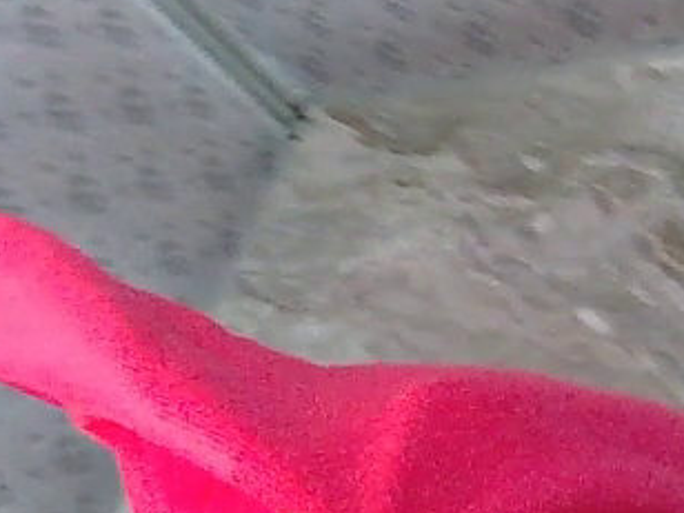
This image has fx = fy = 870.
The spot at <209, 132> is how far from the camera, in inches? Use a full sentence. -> From the lens, the spot at <209, 132> is about 40.2 in away.
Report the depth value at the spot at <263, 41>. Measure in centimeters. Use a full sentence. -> From the viewpoint of this photo, the spot at <263, 41> is 99.7 cm away.
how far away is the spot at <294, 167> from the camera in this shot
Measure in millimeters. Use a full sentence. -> The spot at <294, 167> appears at a camera distance of 990 mm.
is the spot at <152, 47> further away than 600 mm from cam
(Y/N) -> Y
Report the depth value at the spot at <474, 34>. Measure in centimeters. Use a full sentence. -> Relative to the camera, the spot at <474, 34> sits at a depth of 84.4 cm.
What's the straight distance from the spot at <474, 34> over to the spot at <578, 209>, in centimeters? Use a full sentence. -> From the spot at <474, 34> to the spot at <578, 209> it is 24.1 cm.
